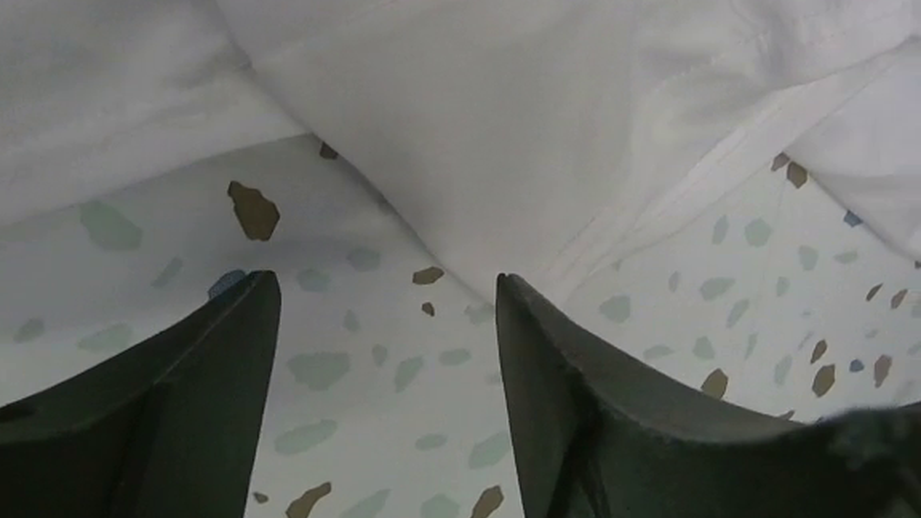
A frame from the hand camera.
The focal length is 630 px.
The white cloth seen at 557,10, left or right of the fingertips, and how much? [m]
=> 0.049 to the right
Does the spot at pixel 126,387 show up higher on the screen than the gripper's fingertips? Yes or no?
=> no
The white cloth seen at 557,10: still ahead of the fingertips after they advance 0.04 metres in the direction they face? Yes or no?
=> yes
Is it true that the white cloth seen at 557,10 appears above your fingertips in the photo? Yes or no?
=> yes
